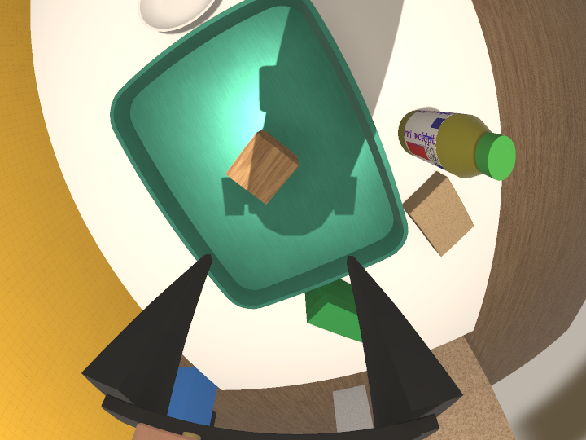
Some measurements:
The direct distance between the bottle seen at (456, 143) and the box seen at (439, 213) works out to 118 millimeters.
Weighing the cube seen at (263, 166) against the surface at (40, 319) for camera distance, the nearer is the cube seen at (263, 166).
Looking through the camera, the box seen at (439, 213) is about 232 millimeters away.
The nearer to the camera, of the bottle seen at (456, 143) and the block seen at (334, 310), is the bottle.
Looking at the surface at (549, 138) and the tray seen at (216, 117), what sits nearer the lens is the tray seen at (216, 117).
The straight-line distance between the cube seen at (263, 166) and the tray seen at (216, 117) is 78 millimeters.
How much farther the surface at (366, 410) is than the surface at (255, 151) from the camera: 1332 millimeters.
